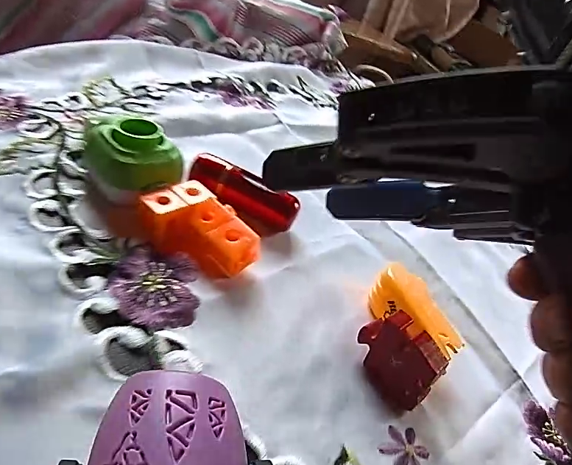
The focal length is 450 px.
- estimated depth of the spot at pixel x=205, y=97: 409 mm
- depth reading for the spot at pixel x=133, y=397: 102 mm
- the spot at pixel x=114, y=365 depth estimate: 164 mm
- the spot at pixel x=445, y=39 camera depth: 1592 mm
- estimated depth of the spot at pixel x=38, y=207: 220 mm
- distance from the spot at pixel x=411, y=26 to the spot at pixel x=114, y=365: 1695 mm
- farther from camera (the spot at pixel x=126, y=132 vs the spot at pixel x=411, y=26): the spot at pixel x=411, y=26
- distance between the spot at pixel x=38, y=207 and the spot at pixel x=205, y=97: 227 mm
